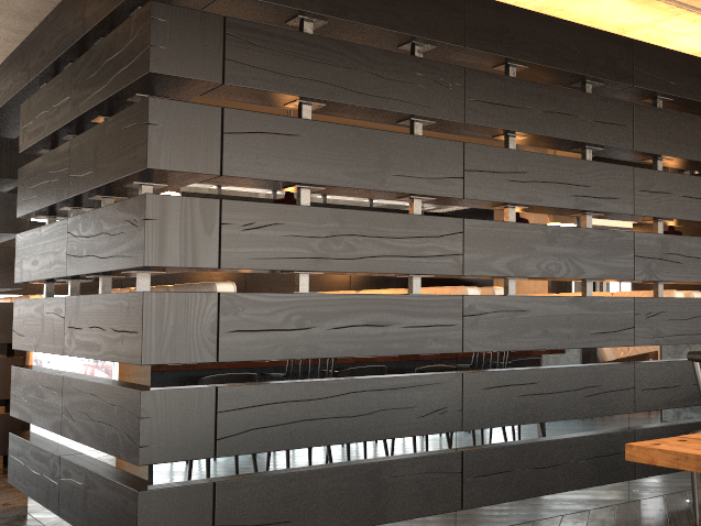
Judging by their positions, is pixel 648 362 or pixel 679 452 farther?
pixel 648 362

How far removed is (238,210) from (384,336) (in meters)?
0.88

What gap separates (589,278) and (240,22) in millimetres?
2259

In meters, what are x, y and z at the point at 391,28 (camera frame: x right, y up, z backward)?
(0.20, 1.12, -4.45)

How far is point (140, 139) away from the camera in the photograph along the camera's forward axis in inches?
157

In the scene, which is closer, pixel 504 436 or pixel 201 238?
pixel 201 238

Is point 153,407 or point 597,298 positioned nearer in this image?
point 153,407

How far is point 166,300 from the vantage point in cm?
392

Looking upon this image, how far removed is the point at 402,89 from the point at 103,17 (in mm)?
1359

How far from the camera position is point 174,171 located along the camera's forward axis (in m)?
3.96

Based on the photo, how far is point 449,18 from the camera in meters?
4.61

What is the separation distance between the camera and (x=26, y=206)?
5.81 meters

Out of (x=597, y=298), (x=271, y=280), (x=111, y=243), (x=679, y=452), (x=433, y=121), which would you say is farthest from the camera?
(x=271, y=280)

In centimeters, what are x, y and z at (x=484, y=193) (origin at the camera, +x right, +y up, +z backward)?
(68, 36, -466)

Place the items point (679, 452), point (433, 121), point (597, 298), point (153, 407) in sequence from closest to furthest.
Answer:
point (679, 452), point (153, 407), point (433, 121), point (597, 298)

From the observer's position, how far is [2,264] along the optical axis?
7.18m

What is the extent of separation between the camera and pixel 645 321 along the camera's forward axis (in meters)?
5.18

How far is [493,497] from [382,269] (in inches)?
51.8

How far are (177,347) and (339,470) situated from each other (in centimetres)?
91

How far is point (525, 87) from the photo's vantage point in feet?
15.8

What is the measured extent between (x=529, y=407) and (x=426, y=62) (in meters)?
1.85

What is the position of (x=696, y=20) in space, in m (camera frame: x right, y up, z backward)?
(2.31, 1.66, -5.86)

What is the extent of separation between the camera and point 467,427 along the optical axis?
4.55 metres
